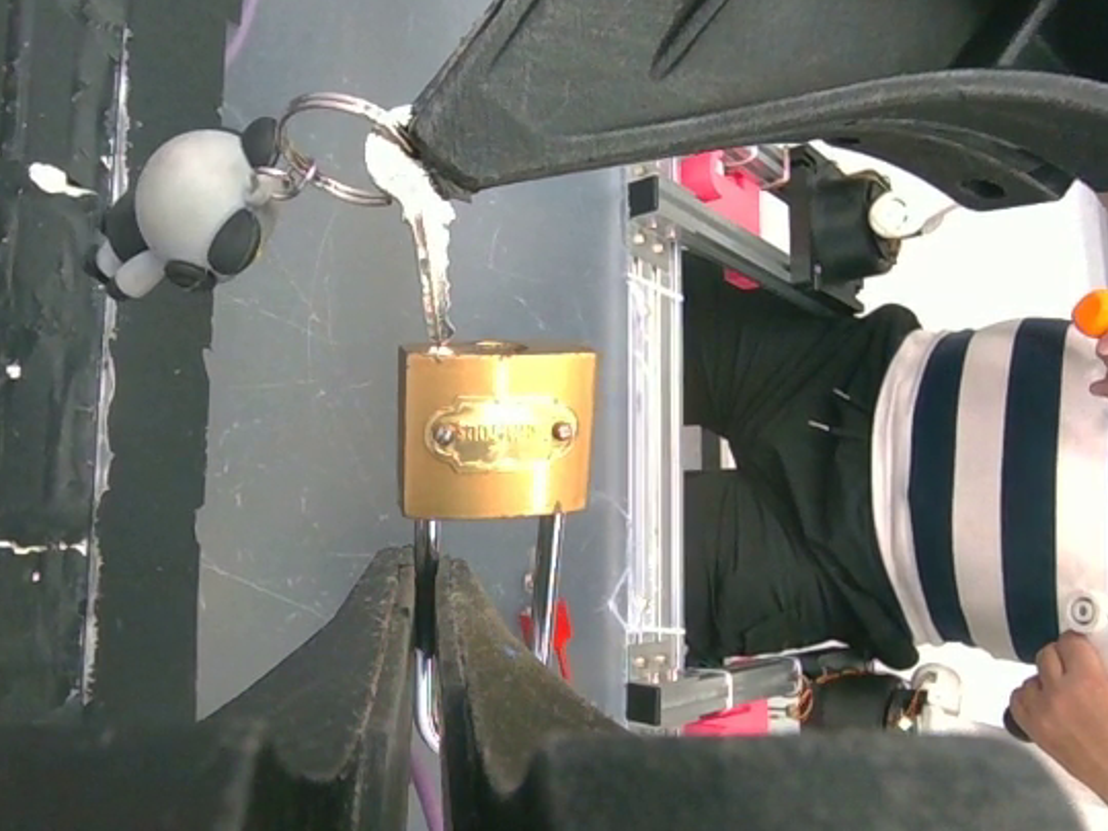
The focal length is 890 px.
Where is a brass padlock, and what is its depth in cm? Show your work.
Pixel: (497, 397)
Endpoints: (401, 429), (591, 429)
Size in the image = 591 - 401 = 190 px
Physical size: about 2.9 cm
Depth = focal length * physical size / size in the image = 890 * 2.9 / 190 = 13.6 cm
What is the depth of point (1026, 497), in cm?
84.8
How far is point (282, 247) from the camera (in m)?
0.488
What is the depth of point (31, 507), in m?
0.386
